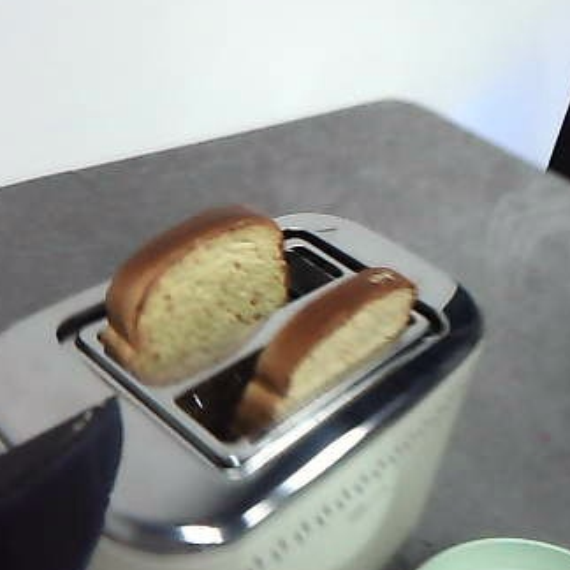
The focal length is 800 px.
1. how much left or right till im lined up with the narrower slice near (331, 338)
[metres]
0.028 m to the left.
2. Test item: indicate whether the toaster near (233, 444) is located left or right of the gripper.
Left.
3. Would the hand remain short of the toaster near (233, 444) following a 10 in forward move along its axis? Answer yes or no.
No.
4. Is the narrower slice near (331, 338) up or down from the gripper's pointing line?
Down.
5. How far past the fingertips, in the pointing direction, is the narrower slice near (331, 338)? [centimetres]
20.4 cm.
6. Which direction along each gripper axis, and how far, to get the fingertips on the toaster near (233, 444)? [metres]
0.068 m to the left, 0.118 m down, 0.172 m forward.
